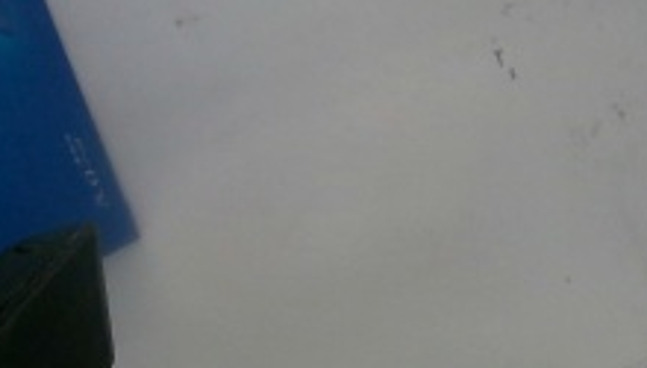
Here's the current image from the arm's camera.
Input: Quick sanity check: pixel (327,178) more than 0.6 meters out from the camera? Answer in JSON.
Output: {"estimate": false}
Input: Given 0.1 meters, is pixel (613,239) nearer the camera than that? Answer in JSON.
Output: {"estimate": false}
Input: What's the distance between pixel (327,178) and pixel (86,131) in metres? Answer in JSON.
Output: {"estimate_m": 0.110}
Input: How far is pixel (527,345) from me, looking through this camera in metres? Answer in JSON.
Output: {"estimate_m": 0.302}
